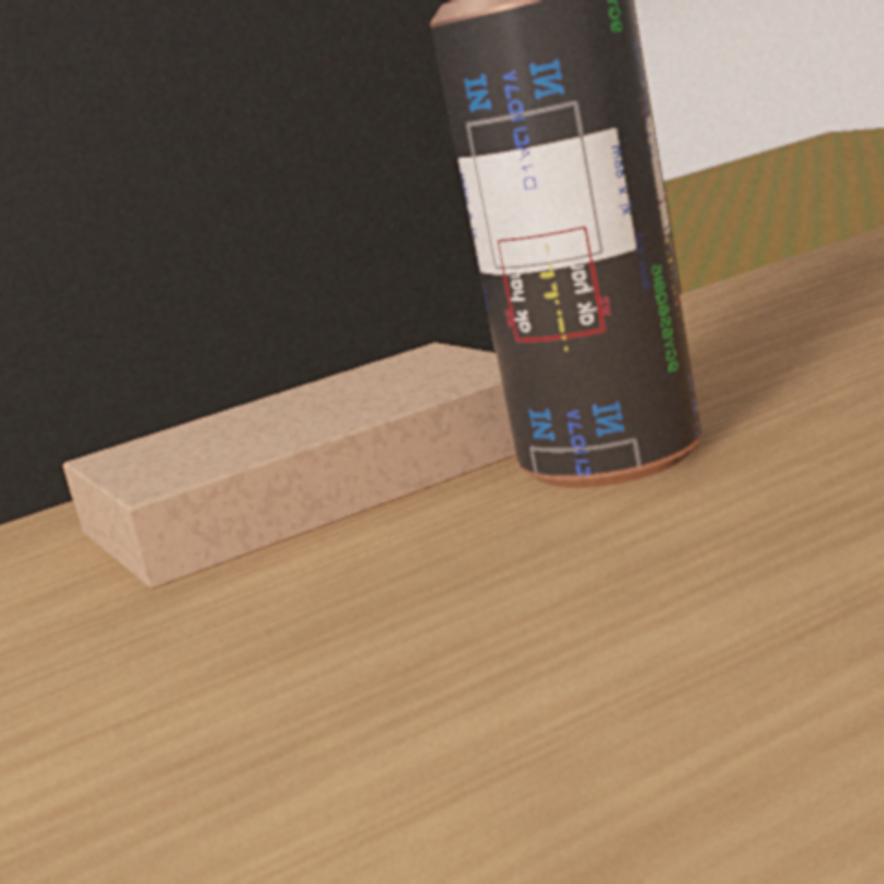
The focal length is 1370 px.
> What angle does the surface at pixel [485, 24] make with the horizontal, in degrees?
90
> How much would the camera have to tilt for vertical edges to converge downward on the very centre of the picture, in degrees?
74
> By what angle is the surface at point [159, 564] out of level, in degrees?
90
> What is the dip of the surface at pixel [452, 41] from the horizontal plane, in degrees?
90
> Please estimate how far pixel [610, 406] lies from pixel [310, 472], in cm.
8.7
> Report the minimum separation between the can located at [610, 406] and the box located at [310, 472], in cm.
0.5
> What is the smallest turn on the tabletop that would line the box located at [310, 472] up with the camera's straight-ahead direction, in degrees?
64
